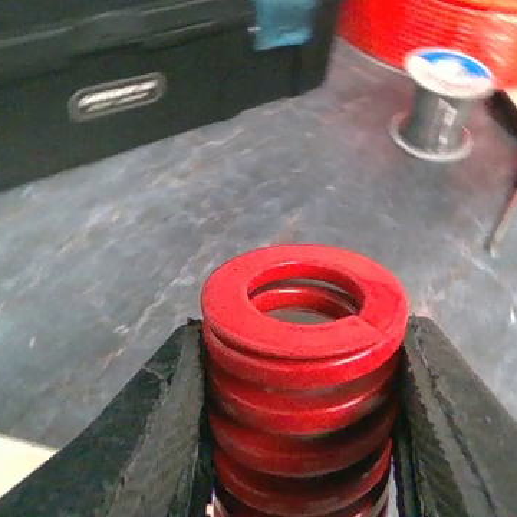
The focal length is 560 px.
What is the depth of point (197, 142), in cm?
42.5
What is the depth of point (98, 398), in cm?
26.9
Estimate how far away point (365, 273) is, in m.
0.094
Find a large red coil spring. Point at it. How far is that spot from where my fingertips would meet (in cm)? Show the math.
Where the fingertips would meet: pixel (314, 375), depth ≈ 9.5 cm
Large red coil spring: pixel (303, 395), depth ≈ 7.5 cm
Forward = object depth - fingertip depth = 7.5 - 9.5 = -2.0 cm
Right of the fingertips ≈ -0.2 cm
Down from the fingertips ≈ -0.4 cm
Straight-line distance = sqrt(forward^2 + right^2 + down^2) = sqrt((-2.0)^2 + (-0.2)^2 + (-0.4)^2) = 2.0 cm
